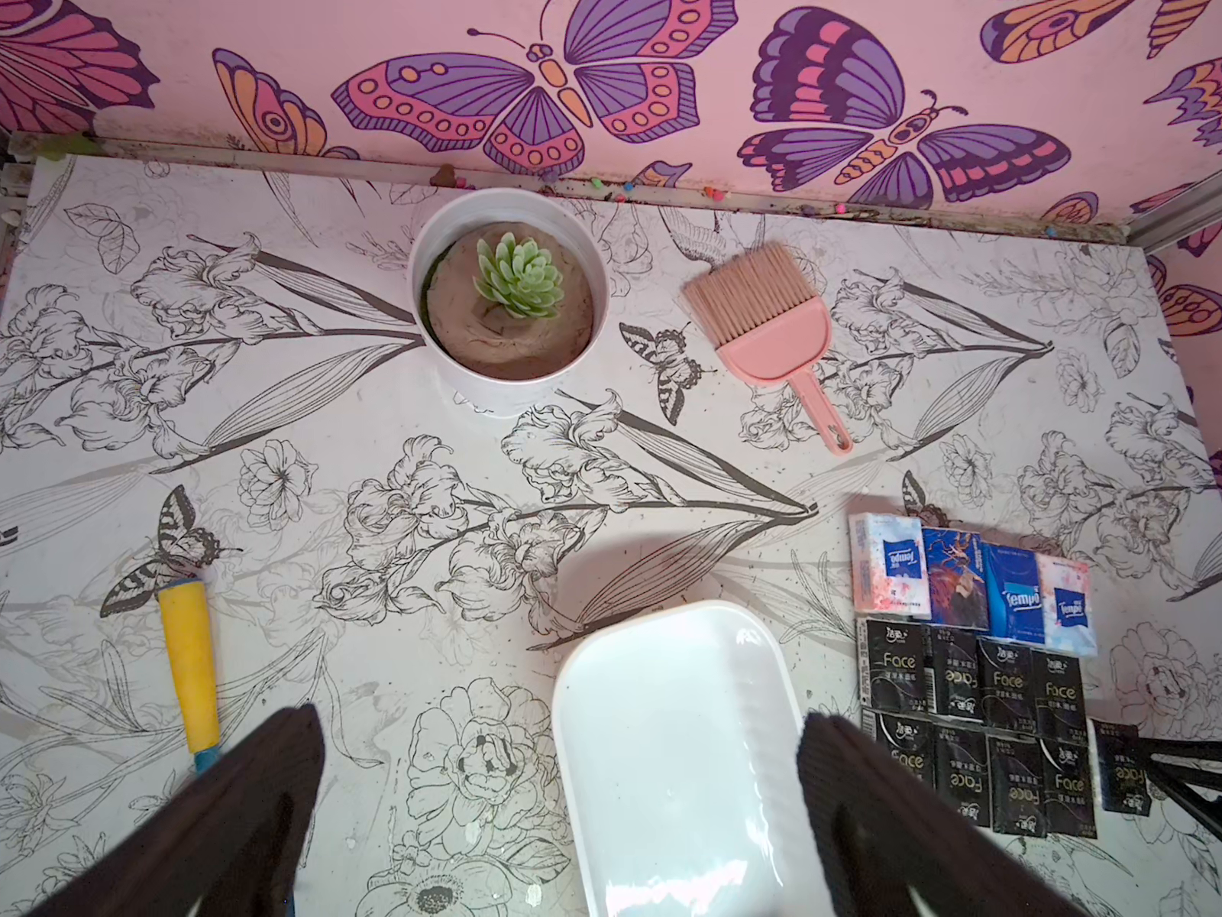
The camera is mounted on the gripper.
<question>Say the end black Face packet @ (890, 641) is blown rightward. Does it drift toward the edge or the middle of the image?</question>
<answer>The edge.</answer>
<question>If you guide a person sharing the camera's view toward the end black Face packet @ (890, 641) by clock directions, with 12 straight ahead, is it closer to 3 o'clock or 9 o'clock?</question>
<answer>3 o'clock.</answer>
